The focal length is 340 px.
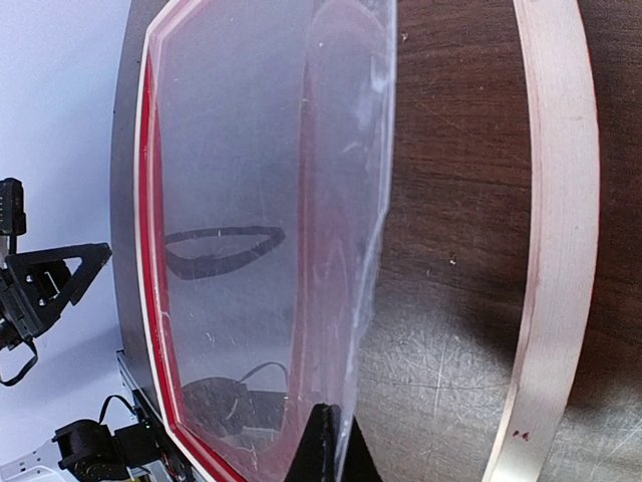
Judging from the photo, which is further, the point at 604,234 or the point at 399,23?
the point at 399,23

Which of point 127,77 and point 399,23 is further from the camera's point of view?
point 127,77

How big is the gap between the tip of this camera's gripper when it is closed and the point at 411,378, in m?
0.04

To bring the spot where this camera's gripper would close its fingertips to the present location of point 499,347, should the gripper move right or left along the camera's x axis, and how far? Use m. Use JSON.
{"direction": "right", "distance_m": 0.056}

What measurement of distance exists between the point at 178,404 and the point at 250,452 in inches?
5.45

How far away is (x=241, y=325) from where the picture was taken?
203 mm

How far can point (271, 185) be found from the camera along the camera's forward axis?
172mm

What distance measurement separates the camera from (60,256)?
210mm

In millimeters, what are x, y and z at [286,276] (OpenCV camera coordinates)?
(-20, 19, 169)

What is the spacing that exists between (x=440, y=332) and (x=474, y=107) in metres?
0.08

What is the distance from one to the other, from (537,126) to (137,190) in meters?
0.32

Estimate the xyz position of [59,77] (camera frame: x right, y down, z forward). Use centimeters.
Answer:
(-42.3, -25.6, 38.2)

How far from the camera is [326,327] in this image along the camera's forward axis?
153 mm

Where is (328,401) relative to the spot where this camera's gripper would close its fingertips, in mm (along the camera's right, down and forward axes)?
(0, 27, 65)

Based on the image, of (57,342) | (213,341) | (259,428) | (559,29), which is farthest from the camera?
(57,342)

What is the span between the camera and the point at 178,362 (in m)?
0.29

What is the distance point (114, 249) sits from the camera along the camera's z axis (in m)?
0.45

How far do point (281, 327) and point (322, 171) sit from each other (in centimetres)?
8.4

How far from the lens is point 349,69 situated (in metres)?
0.13

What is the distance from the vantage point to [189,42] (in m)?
0.23

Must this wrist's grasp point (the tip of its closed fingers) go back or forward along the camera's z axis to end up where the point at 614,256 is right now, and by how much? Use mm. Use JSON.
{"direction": "back", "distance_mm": 19}

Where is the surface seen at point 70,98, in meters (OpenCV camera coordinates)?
(-0.404, -0.222, 0.401)

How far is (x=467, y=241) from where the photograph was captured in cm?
10.6

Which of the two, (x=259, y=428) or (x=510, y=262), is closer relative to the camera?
(x=510, y=262)

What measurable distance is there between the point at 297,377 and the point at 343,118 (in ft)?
0.43

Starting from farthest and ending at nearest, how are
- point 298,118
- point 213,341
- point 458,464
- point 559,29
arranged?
point 213,341 > point 298,118 > point 458,464 > point 559,29

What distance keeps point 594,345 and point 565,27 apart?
0.321 feet
